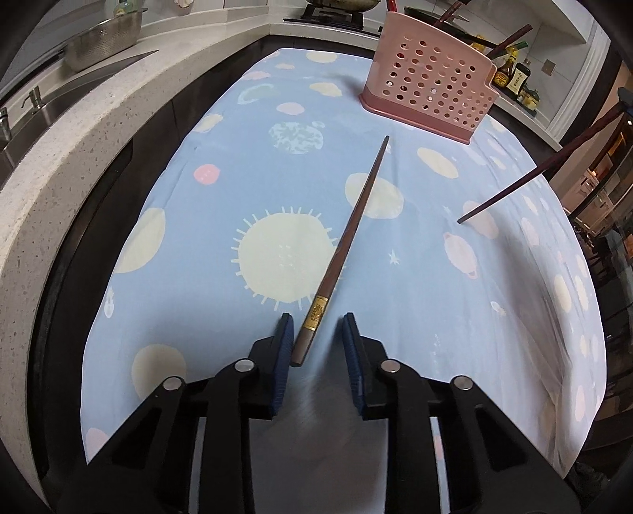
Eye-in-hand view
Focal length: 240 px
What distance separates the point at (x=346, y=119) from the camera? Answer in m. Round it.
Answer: about 0.24 meters
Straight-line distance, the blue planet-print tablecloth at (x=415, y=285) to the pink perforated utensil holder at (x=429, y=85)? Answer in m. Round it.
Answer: about 0.26 meters
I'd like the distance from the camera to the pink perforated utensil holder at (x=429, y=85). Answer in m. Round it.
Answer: about 0.22 meters
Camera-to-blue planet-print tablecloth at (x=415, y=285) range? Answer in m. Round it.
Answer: about 0.15 meters
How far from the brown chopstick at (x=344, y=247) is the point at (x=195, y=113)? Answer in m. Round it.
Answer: about 0.31 meters
